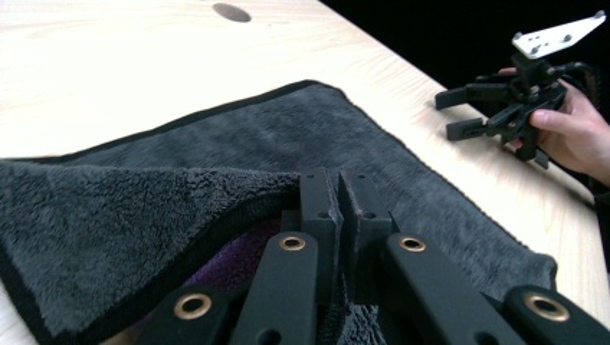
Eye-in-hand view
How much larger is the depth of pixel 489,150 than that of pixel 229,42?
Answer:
6.3 centimeters.
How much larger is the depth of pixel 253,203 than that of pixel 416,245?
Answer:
4.5 centimeters.
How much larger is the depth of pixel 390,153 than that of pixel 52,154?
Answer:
13.0 centimeters.
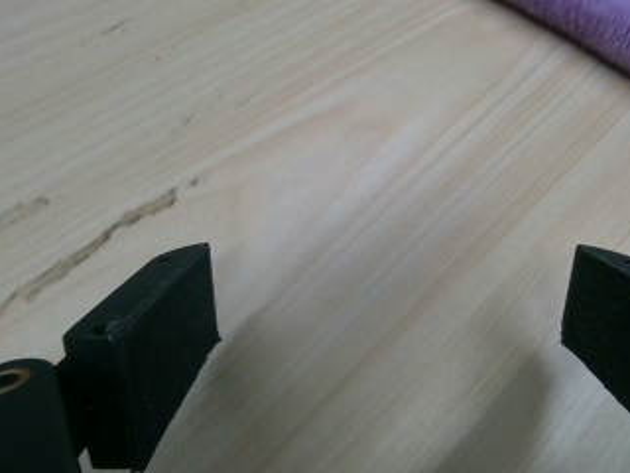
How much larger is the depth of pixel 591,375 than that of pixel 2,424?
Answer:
4.6 centimeters.
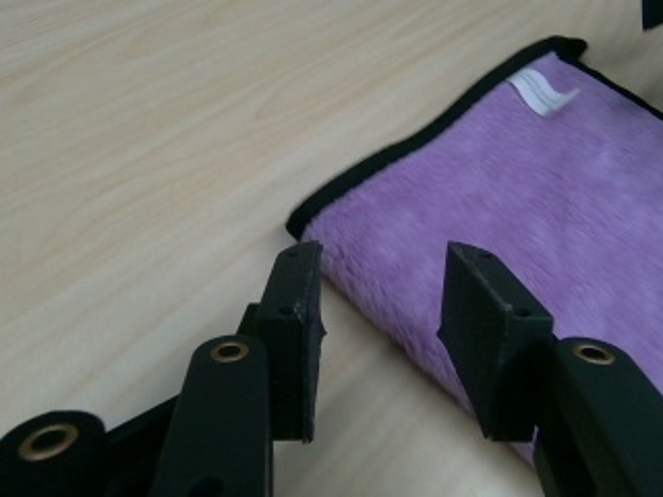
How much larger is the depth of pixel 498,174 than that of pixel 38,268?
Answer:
3.4 centimeters.
